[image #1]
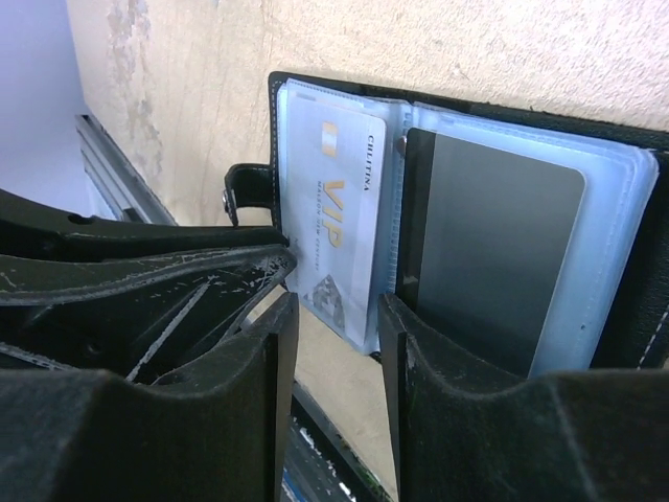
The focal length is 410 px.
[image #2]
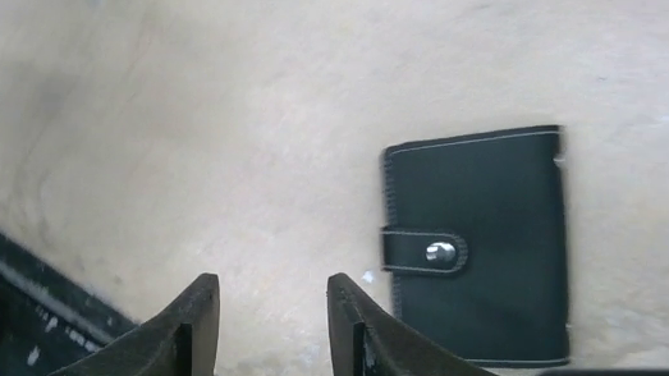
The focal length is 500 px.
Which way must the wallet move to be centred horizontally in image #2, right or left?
left
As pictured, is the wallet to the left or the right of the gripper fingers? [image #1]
right
